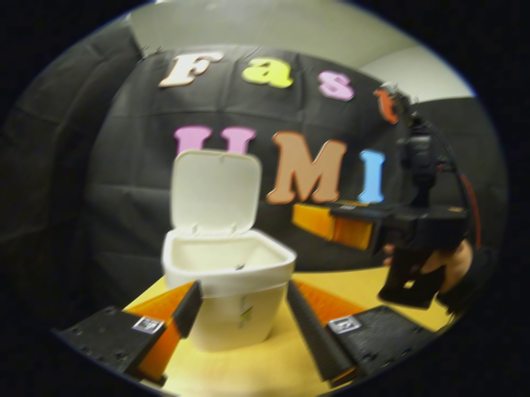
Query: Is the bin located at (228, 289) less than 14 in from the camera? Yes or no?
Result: yes
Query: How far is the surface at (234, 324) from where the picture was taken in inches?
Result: 8.0
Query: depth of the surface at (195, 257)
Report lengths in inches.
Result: 13.3
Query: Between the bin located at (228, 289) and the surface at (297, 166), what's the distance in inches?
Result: 21.1
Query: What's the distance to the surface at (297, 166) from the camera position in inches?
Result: 24.5
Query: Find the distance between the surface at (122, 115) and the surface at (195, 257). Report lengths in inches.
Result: 30.4
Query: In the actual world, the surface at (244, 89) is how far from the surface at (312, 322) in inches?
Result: 31.5
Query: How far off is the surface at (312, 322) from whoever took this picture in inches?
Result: 3.0
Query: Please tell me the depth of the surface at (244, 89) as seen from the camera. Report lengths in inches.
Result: 23.3
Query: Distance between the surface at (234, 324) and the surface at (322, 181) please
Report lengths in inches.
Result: 24.3
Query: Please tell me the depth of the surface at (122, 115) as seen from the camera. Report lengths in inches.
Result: 19.8
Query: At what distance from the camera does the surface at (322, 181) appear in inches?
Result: 26.3
